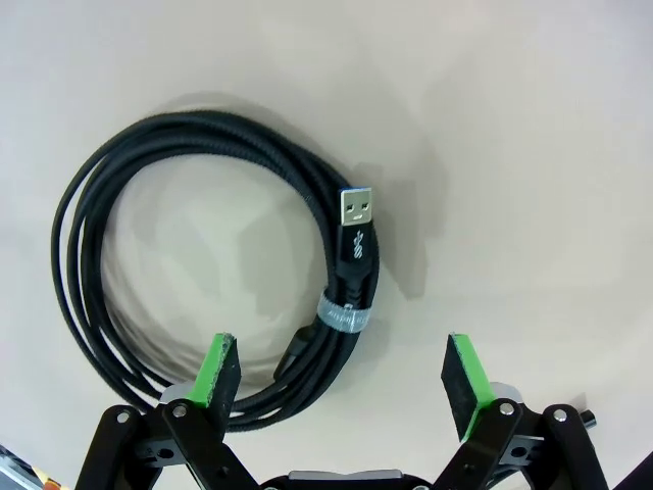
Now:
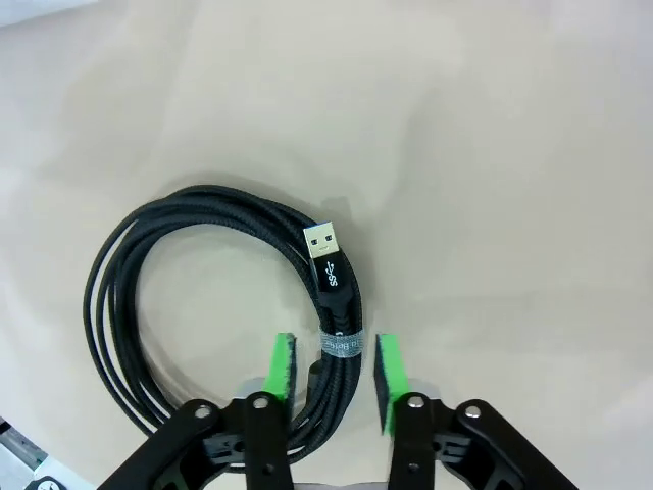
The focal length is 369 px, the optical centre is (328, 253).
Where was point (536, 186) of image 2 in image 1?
out of view
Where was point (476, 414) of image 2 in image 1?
on the gripper
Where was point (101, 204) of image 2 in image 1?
out of view
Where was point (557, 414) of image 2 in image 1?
[61, 368]
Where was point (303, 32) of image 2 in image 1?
out of view
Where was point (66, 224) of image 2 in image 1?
out of view
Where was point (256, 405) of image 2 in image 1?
on the gripper
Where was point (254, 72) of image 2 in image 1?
out of view
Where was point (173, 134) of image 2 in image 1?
out of view
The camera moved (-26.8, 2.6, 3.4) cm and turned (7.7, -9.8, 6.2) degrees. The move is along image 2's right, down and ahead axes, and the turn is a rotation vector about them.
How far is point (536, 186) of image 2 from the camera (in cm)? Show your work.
Match in image 1: out of view, so can't triangulate
Depth by eye ≈ 14.3 cm
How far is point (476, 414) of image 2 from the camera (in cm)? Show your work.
Match in image 1: it moves with the camera, so can't triangulate
Depth by eye ≈ 9.2 cm
